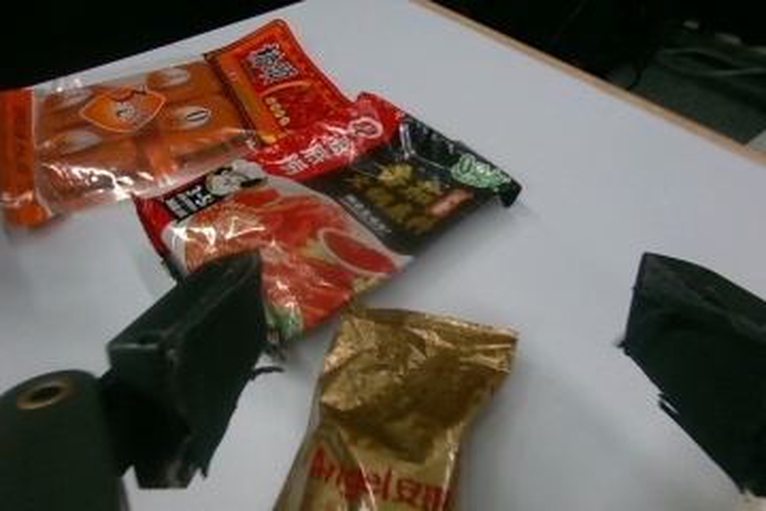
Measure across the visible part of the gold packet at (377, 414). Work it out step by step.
Actual span ≈ 7.0 cm
Endpoints: (315, 393), (462, 443)
Span in pixels = √((462 - 315)² + (443 - 393)²) = 155 px
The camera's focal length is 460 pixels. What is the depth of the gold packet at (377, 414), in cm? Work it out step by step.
Depth = focal length · actual span / span in pixels = 460 · 7.0 / 155 = 20.8 cm
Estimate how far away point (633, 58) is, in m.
1.621
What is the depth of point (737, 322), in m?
0.066
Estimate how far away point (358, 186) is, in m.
0.311
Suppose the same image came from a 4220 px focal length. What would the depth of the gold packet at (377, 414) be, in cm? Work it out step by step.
Depth = focal length · actual span / span in pixels = 4220 · 7.0 / 155 = 190.6 cm
